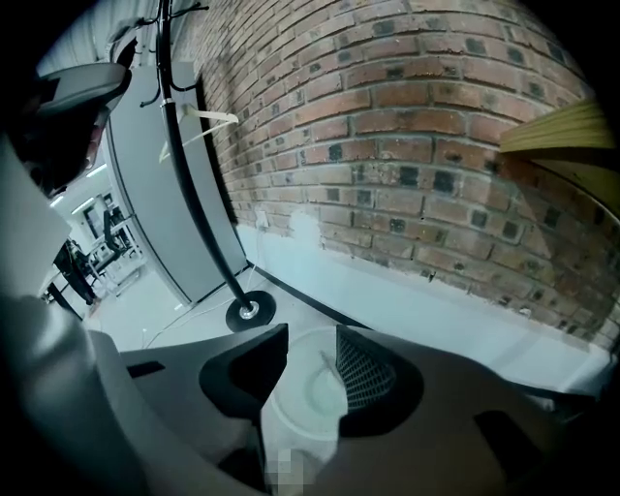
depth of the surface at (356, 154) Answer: 12.0 inches
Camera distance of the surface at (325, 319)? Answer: 26.3 inches
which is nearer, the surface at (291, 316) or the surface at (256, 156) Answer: the surface at (256, 156)
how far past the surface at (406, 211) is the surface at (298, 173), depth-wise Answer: 5.6 inches
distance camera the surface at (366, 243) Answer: 16.5 inches
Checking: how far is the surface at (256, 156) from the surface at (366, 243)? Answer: 21.6 inches
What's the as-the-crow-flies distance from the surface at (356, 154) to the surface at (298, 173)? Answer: 8.0 inches
